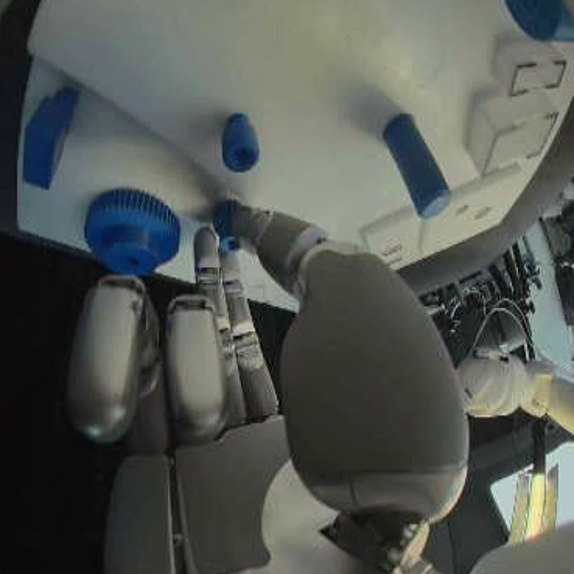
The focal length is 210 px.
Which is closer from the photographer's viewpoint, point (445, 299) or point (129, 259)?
point (129, 259)

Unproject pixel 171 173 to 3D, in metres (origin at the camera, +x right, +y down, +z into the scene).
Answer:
(-0.056, -0.045, 0.089)

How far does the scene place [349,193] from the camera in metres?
0.13

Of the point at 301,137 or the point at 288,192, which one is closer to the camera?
the point at 301,137

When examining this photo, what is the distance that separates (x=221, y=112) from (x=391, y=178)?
0.345 feet

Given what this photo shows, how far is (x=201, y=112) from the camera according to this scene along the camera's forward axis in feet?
0.20

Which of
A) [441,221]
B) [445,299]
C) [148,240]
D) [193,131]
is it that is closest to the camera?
[193,131]

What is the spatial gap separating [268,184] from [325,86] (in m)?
0.05

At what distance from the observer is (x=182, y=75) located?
4.9 centimetres

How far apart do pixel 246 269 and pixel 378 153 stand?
0.466 feet

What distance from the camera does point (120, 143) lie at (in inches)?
2.61

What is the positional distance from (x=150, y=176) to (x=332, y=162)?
92 millimetres

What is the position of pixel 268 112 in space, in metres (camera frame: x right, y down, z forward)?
(-0.007, -0.053, 0.070)

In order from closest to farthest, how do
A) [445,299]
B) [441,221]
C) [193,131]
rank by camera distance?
1. [193,131]
2. [441,221]
3. [445,299]

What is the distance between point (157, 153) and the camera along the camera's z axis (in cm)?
7.7

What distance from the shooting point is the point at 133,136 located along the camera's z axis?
0.07 metres

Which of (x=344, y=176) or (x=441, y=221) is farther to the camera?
(x=441, y=221)

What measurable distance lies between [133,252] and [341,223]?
0.480ft

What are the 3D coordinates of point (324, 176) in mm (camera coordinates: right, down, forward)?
(20, -48, 109)

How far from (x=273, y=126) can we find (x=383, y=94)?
0.05m

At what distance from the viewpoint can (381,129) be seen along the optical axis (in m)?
0.08

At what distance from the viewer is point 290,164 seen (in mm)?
96

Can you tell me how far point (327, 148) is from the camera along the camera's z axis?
9.2cm
